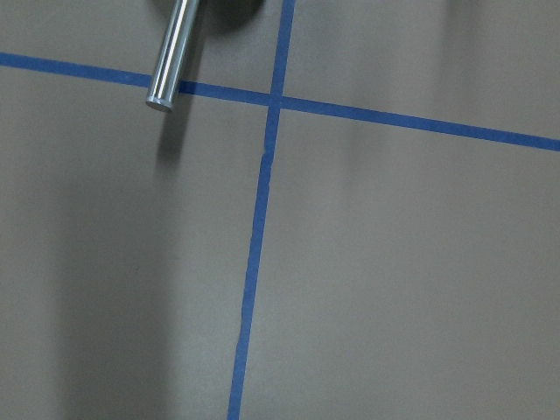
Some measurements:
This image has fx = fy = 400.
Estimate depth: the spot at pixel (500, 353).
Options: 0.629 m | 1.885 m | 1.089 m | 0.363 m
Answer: 0.363 m
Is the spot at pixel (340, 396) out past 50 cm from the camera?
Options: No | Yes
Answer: No
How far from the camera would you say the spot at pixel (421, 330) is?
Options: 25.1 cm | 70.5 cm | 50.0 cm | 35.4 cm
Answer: 35.4 cm
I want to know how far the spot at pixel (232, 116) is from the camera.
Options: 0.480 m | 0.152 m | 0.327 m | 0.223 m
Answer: 0.327 m
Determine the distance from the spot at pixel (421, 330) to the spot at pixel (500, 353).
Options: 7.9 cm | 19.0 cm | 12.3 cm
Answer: 7.9 cm
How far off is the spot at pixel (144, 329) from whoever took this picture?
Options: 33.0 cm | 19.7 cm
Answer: 33.0 cm
